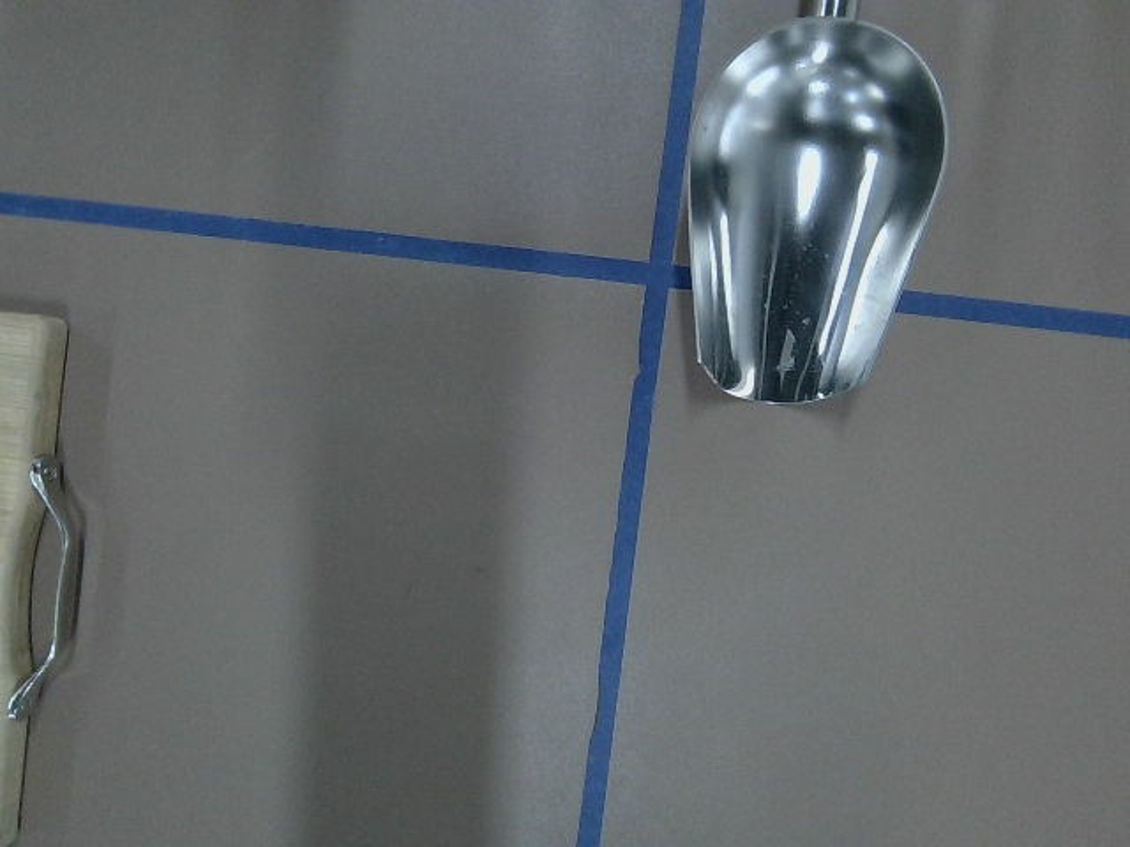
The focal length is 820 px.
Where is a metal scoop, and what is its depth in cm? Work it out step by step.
Location: (813, 212)
Opposite edges: (687, 203), (933, 203)
Size in pixels = 933 − 687 = 246 px
Actual size ≈ 9.4 cm
Distance = focal length × actual size / size in pixels = 820 × 9.4 / 246 = 31.3 cm
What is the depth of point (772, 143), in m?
0.315
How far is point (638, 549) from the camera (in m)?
0.360
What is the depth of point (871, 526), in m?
0.355
